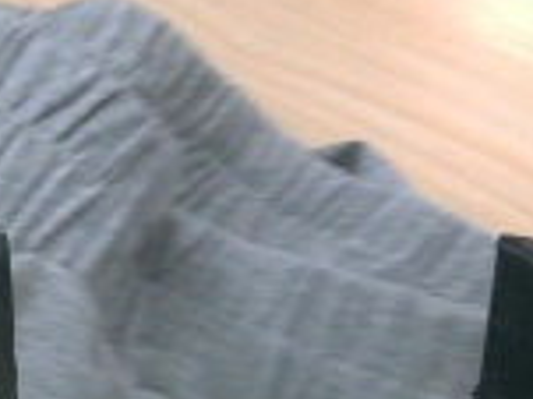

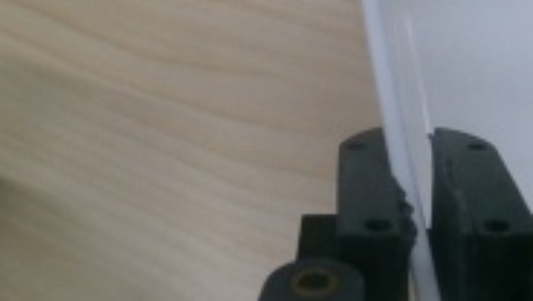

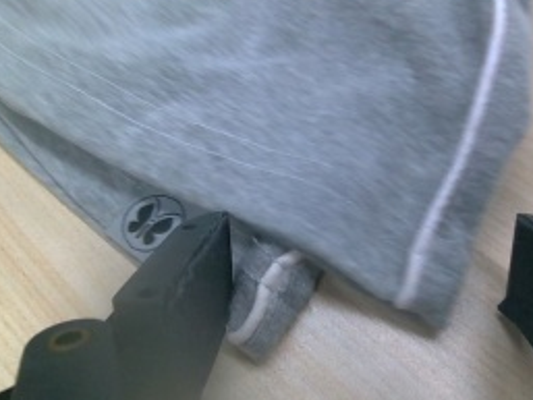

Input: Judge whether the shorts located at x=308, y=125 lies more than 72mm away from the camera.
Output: Yes.
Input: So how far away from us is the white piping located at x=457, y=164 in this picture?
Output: 95mm.
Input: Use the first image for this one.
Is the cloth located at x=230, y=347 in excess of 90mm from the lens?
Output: Yes.
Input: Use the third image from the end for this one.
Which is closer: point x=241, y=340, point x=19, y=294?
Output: Point x=19, y=294.
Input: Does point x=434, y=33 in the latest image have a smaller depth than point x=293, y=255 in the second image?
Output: Yes.
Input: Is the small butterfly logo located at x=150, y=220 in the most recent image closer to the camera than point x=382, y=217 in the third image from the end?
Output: Yes.
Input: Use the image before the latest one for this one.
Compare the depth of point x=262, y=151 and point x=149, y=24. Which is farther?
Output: Point x=149, y=24.
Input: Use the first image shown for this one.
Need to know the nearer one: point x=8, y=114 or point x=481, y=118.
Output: Point x=8, y=114.
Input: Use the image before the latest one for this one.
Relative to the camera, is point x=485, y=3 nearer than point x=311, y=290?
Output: No.
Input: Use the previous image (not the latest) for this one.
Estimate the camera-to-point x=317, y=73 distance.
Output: 223mm.
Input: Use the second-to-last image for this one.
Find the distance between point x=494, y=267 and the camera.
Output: 74mm.
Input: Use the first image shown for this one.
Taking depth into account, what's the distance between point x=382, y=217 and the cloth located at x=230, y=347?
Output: 48mm.
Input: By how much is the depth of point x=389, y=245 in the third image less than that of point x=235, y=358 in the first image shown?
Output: 74mm.
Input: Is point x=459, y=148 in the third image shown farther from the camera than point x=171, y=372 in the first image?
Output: No.
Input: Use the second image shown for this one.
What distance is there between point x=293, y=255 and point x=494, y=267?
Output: 113mm.
